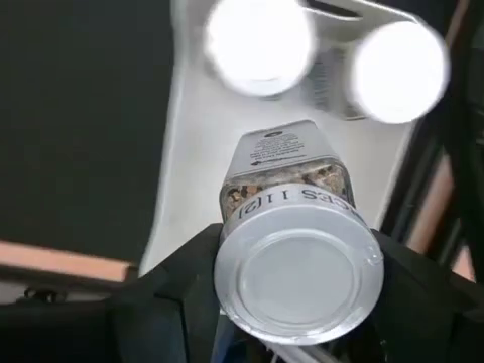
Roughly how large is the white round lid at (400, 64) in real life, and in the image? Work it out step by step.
Real span ≈ 4.7 cm
Opposite edges: (388, 122), (410, 21)
Apparent span = √((410 − 388)² + (122 − 21)²) = 103 px
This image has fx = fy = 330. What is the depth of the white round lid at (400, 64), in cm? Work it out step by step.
Depth = focal length × real span / apparent span = 330 × 4.7 / 103 = 15.1 cm
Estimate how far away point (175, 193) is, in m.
0.27
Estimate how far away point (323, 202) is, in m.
0.08
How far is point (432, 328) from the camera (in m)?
0.07
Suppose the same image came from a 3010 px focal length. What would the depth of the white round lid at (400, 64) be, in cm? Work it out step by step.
Depth = focal length × real span / apparent span = 3010 × 4.7 / 103 = 137.3 cm
